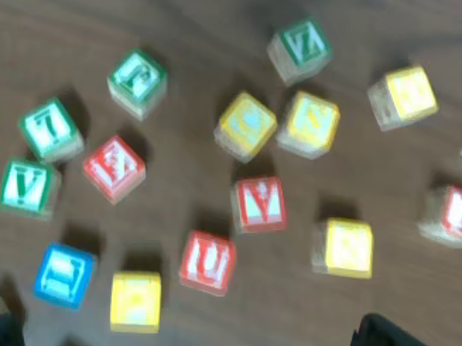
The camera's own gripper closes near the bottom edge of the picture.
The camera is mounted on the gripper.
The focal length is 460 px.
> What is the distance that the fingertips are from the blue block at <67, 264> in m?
~0.20 meters
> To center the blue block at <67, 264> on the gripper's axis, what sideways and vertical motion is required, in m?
left 0.07 meters / down 0.10 meters
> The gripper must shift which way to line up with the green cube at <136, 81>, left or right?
left
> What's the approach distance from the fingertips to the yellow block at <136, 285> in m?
~0.16 meters
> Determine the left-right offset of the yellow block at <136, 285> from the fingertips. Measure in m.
left 0.03 meters
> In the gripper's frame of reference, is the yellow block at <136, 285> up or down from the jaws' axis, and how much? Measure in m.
down 0.11 meters
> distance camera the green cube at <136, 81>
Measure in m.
~0.31 meters
